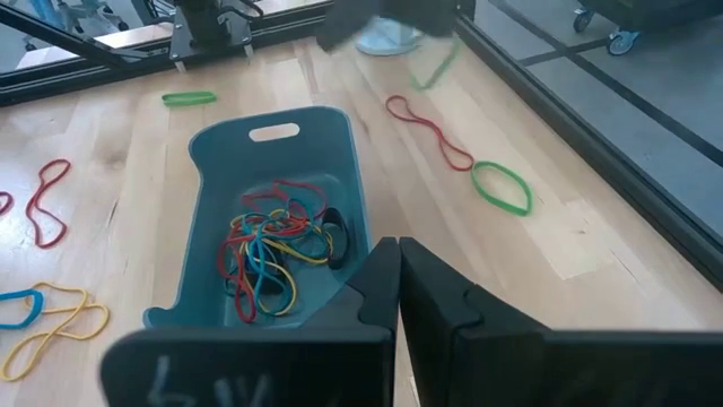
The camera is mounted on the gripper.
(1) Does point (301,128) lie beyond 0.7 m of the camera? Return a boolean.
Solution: False
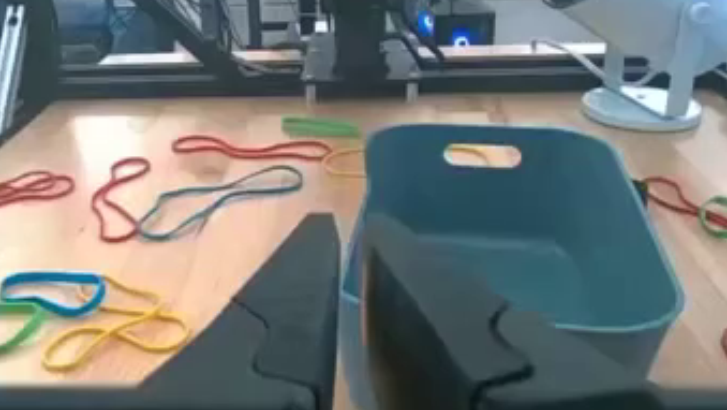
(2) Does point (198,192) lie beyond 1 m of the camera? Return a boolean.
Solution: False
